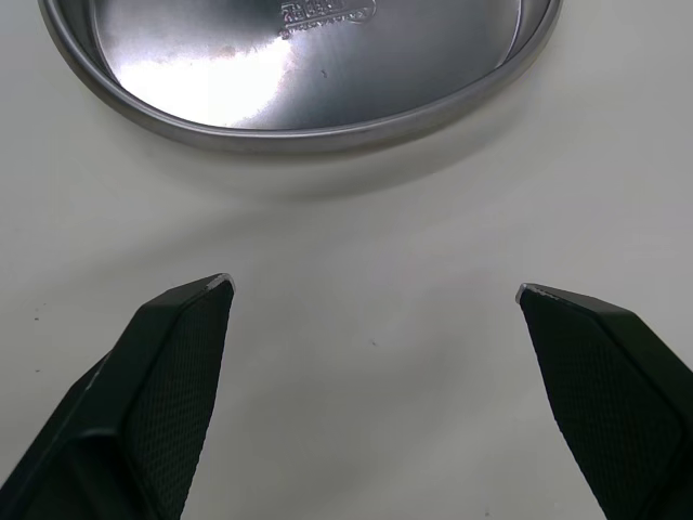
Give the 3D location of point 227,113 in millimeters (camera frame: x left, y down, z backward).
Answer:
(42, -52, -148)

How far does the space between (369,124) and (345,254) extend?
0.043 metres

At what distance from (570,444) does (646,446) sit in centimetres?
2.0

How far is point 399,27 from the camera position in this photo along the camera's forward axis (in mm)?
163

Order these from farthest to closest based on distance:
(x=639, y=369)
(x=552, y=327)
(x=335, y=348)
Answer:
(x=335, y=348) > (x=552, y=327) > (x=639, y=369)

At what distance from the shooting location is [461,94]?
13.8 centimetres

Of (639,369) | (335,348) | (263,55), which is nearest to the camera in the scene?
(639,369)

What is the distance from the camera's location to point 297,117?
0.498 ft

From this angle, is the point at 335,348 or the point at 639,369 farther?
the point at 335,348

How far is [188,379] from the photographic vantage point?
0.239 ft

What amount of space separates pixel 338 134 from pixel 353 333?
6.2 cm

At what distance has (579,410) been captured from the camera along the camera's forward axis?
0.077 m

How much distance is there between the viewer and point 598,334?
0.236 ft

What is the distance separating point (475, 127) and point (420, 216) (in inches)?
1.68

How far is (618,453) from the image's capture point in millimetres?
67

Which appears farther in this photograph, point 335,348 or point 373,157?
point 373,157

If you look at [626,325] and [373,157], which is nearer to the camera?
[626,325]

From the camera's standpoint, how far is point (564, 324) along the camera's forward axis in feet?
0.272

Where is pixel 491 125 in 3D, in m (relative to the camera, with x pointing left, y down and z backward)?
(-0.055, -0.053, -0.162)

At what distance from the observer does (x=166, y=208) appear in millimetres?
143

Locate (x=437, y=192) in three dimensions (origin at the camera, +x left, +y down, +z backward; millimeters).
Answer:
(-33, -26, -155)

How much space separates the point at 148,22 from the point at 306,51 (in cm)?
5.7

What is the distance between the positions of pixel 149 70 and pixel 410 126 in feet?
0.307
